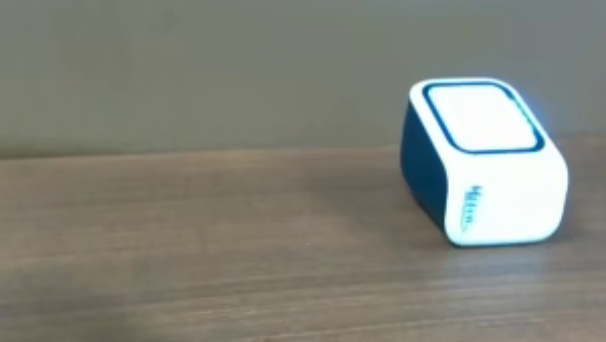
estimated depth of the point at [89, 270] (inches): 17
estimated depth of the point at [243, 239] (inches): 19
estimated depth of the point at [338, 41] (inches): 24
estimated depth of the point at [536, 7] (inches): 26
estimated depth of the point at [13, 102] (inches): 23
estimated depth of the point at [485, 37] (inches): 26
